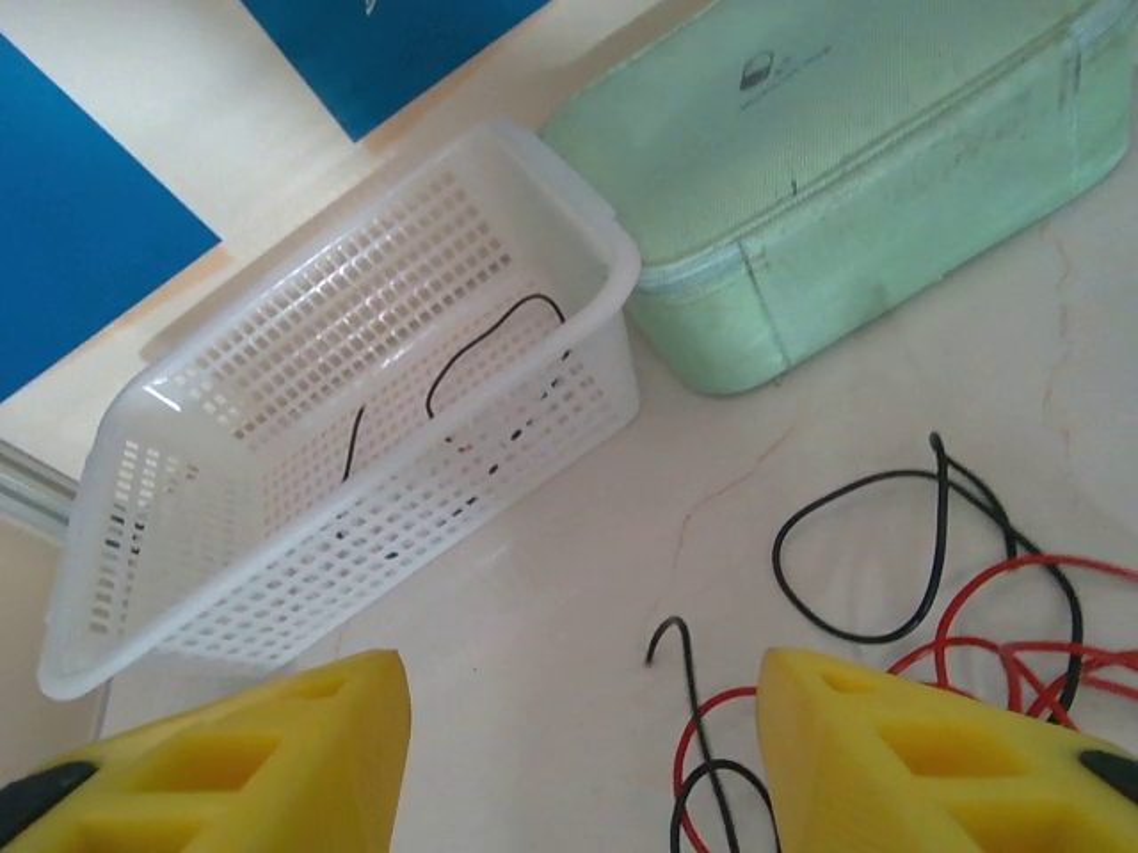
Question: Is the white basket seen at (223, 541) small enough across to fit a 900 millimeters opening?
A) No
B) Yes
Answer: B

Question: Please report the distance between the lens and the mint-green case seen at (804, 159).
A) 306 millimeters
B) 589 millimeters
Answer: A

Question: What distance separates the white basket seen at (223, 541) from the camera?
A) 681 millimeters
B) 466 millimeters
C) 994 millimeters
Answer: B

